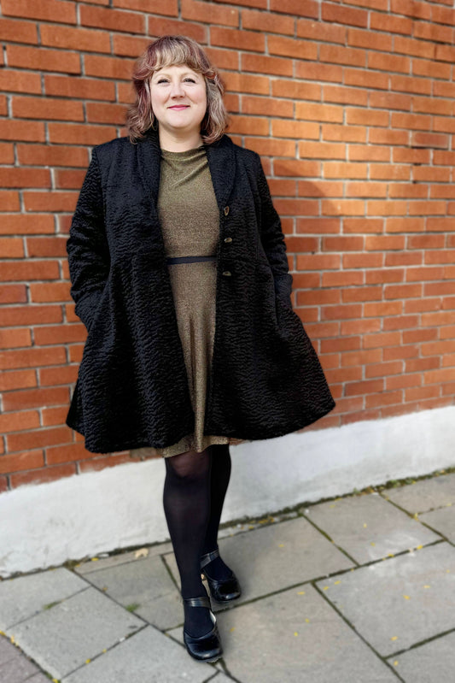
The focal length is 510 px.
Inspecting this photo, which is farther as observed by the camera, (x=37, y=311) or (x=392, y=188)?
(x=392, y=188)

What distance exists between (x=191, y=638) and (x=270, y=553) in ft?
2.28

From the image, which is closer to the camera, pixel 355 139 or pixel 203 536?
pixel 203 536

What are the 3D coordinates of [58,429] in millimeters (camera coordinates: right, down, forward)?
(-759, 395, 2311)

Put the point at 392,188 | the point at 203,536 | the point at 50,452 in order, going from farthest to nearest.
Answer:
the point at 392,188
the point at 50,452
the point at 203,536

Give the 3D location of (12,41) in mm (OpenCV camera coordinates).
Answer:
(-834, -1162, 1994)

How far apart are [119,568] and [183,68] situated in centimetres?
209

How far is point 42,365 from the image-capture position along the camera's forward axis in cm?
224

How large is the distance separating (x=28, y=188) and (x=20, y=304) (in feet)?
1.57

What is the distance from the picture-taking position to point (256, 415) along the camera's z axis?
6.04 ft

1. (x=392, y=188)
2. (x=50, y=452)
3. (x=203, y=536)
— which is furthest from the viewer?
(x=392, y=188)

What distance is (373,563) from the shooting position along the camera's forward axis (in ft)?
7.64

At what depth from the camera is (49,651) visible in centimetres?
187

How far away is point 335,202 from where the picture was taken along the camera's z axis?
106 inches

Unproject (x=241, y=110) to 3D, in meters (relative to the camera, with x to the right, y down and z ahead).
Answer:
(0.06, -1.08, 2.40)

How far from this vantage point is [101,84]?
215 cm

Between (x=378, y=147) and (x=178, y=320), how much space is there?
5.56 feet

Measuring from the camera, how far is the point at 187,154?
1834 mm

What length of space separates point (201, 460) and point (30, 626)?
0.96m

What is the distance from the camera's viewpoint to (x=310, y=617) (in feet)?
6.58

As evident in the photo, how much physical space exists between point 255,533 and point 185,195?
1.72m

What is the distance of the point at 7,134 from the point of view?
2.04m

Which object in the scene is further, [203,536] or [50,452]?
[50,452]
